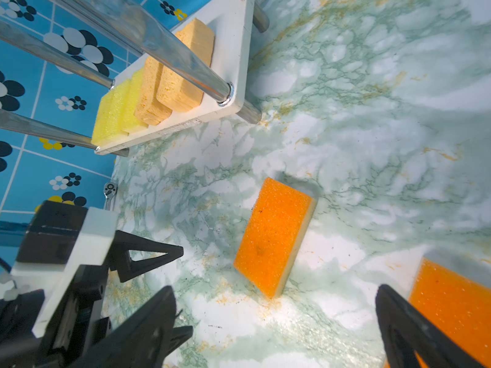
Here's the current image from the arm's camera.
Question: Would the hand remain short of the grainy orange sponge at (x=284, y=207) following a 2 inches forward move along its axis? Return JSON.
Answer: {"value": true}

Question: How much left-right adjustment before the fingers are lined up with the grainy orange sponge at (x=284, y=207) (inches)? Return JSON. Count right as positive.
Answer: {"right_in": 0.5}

